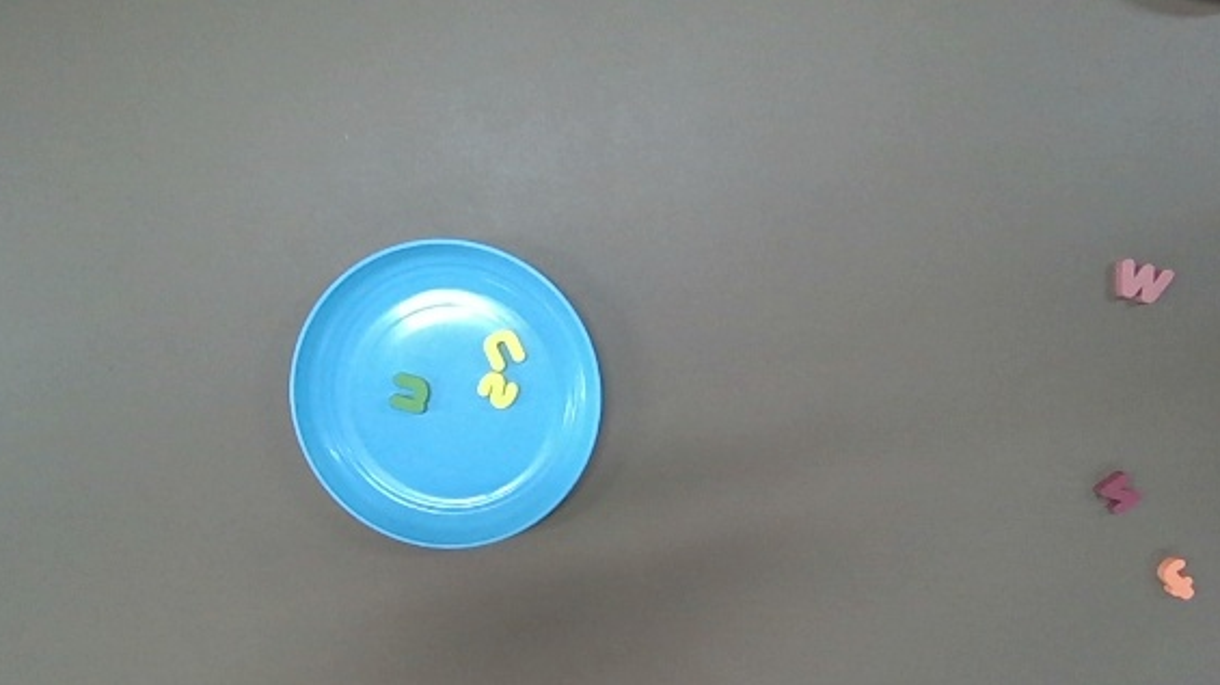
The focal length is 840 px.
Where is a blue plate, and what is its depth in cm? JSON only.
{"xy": [346, 469], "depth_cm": 54.7}
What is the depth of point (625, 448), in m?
0.56
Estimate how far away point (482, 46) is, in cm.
51.5
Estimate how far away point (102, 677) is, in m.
0.59
